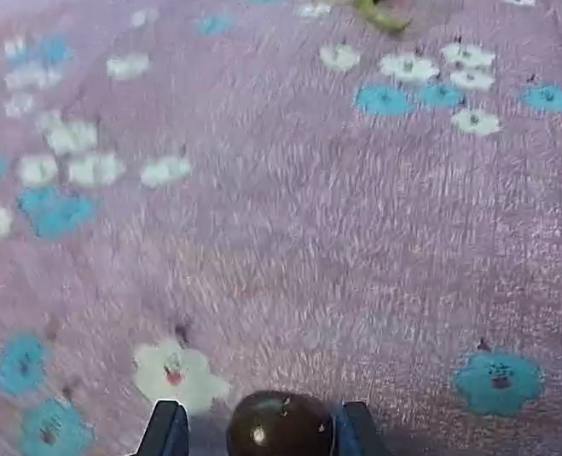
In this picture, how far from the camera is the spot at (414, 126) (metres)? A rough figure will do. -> That's 0.21 metres.
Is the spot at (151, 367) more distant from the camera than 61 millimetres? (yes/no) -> Yes
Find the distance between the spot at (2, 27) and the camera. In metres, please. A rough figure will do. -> Somewhere near 0.36 metres.
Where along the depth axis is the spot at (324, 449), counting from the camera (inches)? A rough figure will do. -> About 4 inches.
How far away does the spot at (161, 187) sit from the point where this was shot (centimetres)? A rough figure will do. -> Its depth is about 20 centimetres.
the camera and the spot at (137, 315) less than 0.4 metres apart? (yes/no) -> Yes
